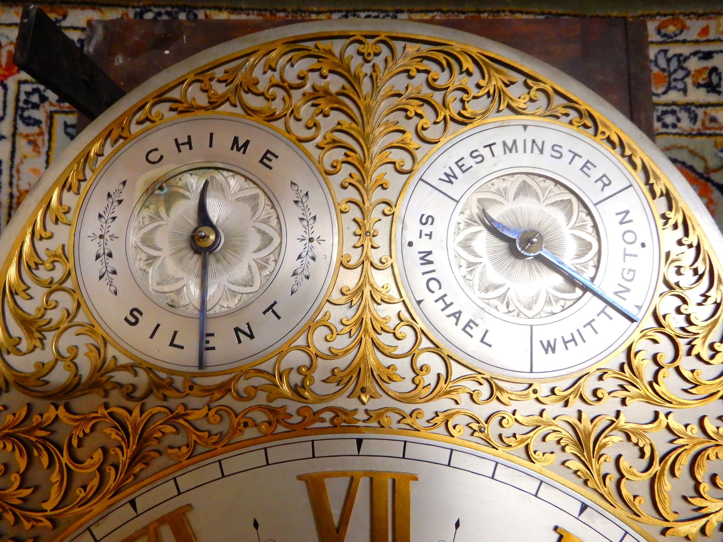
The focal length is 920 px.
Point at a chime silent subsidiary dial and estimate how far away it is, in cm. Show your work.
Location: (242, 255)
Edge pixels: (84, 303), (324, 181)
Apparent size = sqrt((324 - 84)**2 + (303 - 181)**2) = 269 px
Physical size ~ 7.9 cm
Distance from the camera = focal length * physical size / apparent size = 920 * 7.9 / 269 = 27.0 cm
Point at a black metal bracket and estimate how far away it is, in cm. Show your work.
Location: (61, 65)
Edge pixels: (19, 25), (106, 108)
Apparent size = sqrt((106 - 19)**2 + (108 - 25)**2) = 120 px
Physical size ~ 3.5 cm
Distance from the camera = focal length * physical size / apparent size = 920 * 3.5 / 120 = 26.8 cm
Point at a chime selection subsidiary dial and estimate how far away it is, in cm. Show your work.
Location: (528, 249)
Edge pixels: (421, 165), (632, 331)
Apparent size = sqrt((632 - 421)**2 + (331 - 165)**2) = 268 px
Physical size ~ 7.8 cm
Distance from the camera = focal length * physical size / apparent size = 920 * 7.8 / 268 = 26.8 cm
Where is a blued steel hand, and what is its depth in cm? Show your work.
Location: (205, 247)
Edge pixels: (201, 367), (207, 181)
Apparent size = sqrt((207 - 201)**2 + (367 - 181)**2) = 186 px
Physical size ~ 5.4 cm
Distance from the camera = focal length * physical size / apparent size = 920 * 5.4 / 186 = 26.7 cm
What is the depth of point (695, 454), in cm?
25.5
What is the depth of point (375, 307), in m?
0.26
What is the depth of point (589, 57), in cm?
28.9
